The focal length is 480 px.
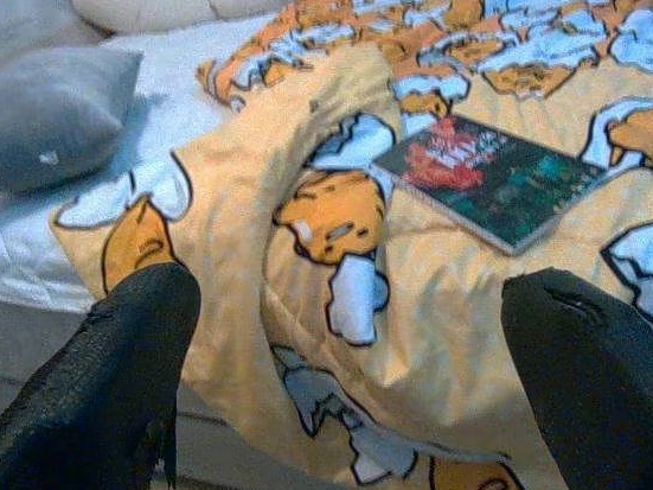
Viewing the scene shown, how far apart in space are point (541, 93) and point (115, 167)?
61.4 cm

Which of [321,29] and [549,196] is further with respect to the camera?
[321,29]

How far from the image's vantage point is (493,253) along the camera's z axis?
45.0 centimetres

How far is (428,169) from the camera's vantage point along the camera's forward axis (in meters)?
0.537

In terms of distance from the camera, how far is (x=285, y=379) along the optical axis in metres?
0.567

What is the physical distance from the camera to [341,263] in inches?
18.15

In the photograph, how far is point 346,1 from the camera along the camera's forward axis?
1.350 meters

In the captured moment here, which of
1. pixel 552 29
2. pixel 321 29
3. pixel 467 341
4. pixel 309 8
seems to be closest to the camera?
pixel 467 341

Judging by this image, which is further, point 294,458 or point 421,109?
point 421,109

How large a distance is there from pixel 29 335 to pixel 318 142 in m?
0.531

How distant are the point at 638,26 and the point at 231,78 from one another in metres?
0.652

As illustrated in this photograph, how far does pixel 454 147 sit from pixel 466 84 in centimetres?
19.9

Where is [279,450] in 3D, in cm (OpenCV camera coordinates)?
(-5.6, 24.3, 56.6)

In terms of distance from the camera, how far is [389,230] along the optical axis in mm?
488

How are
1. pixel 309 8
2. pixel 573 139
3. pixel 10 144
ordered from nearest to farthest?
pixel 573 139, pixel 10 144, pixel 309 8

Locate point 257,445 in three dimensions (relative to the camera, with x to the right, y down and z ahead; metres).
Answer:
(-0.082, 0.238, 0.568)

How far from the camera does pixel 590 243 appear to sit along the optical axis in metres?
0.432

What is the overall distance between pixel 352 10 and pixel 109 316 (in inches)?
53.04

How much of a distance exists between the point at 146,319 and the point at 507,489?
22.55 inches

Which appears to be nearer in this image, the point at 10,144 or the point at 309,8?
the point at 10,144

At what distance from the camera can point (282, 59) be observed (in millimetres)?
824

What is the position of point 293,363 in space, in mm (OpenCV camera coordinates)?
(-38, 136, 553)

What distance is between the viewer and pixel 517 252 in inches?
17.40
